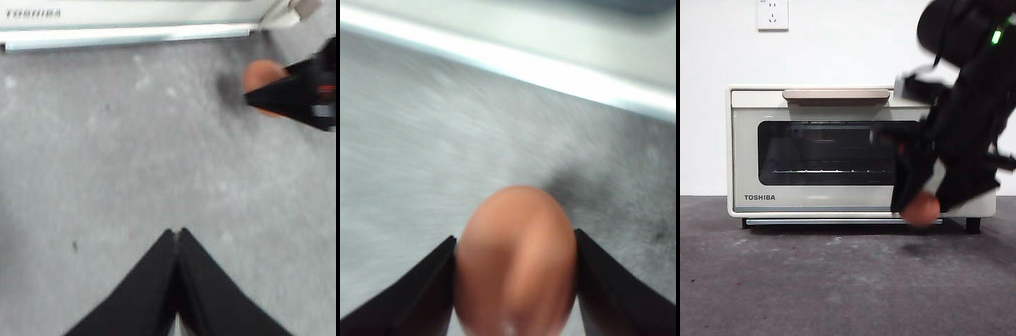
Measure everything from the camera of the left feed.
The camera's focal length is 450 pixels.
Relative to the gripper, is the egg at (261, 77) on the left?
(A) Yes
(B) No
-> B
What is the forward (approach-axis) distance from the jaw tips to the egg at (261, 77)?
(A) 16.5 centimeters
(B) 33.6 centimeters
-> B
